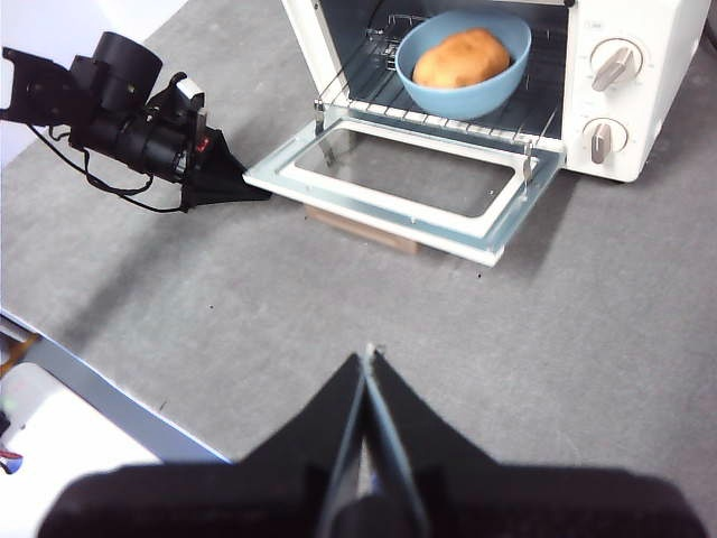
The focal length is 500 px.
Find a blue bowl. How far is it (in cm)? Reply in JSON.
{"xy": [468, 101], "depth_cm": 44.5}
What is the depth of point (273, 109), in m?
0.715
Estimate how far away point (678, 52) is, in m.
0.406
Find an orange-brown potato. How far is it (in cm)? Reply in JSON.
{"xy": [468, 56], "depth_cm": 44.7}
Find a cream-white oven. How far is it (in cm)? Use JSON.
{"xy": [608, 62], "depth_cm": 38.0}
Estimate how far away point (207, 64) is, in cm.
82.4
